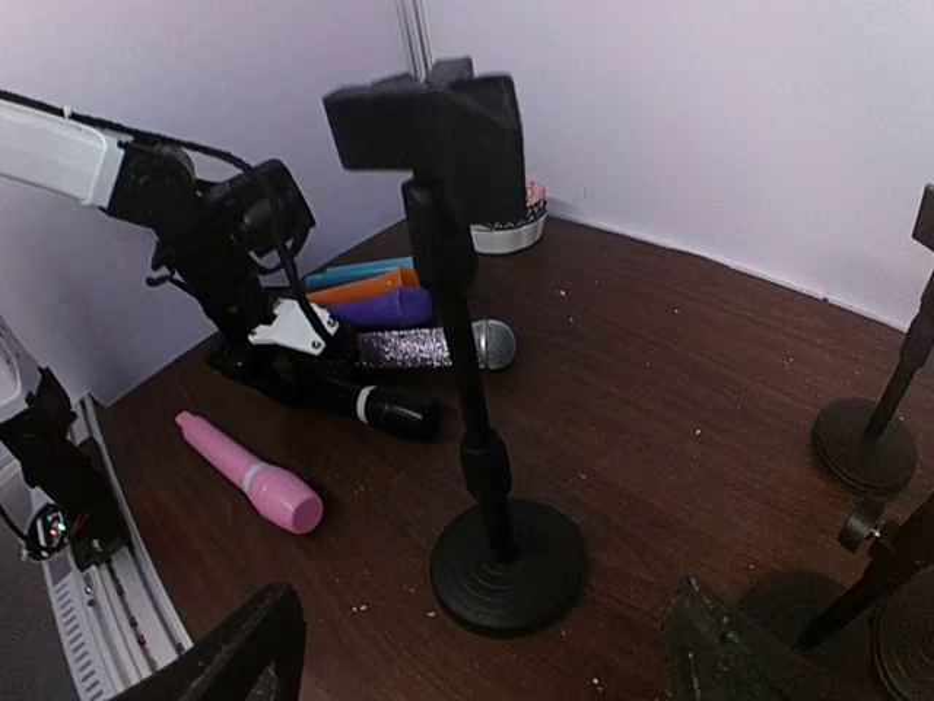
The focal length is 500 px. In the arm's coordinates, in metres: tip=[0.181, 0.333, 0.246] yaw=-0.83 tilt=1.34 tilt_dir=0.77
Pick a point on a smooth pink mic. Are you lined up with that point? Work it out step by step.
Smooth pink mic: pixel (278, 492)
Where the gripper would land if it went straight down: below the picture
Offset right in the picture ≈ -0.186 m
Offset up in the picture ≈ 0.177 m
Picture right, in the arm's axes = (cos(yaw), sin(yaw)) = (cos(-0.83), sin(-0.83)) = (0.675, -0.738)
Picture up, in the arm's axes = (-sin(yaw), cos(yaw)) = (0.738, 0.675)
Move = offset right × picture right + offset up × picture up = -0.186 × (0.675, -0.738) + 0.177 × (0.738, 0.675) = (0.005, 0.257) m
Target = tip + move = (0.181, 0.333) + (0.005, 0.257) = (0.186, 0.590) m
Distance to move = √(0.005² + 0.257²) = 0.257 m
Lined up (within 0.02 m)? 0.257 ≥ 0.02, so no
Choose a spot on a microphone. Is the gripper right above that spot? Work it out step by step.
Microphone: pixel (400, 412)
Where the gripper would land if it went straight down: below the picture
Offset right in the picture ≈ -0.095 m
Offset up in the picture ≈ 0.263 m
Picture right, in the arm's axes = (cos(yaw), sin(yaw)) = (cos(-0.83), sin(-0.83)) = (0.675, -0.738)
Picture up, in the arm's axes = (-sin(yaw), cos(yaw)) = (0.738, 0.675)
Move = offset right × picture right + offset up × picture up = -0.095 × (0.675, -0.738) + 0.263 × (0.738, 0.675) = (0.130, 0.248) m
Target = tip + move = (0.181, 0.333) + (0.130, 0.248) = (0.311, 0.581) m
Distance to move = √(0.130² + 0.248²) = 0.280 m
Lined up (within 0.02 m)? 0.280 ≥ 0.02, so no
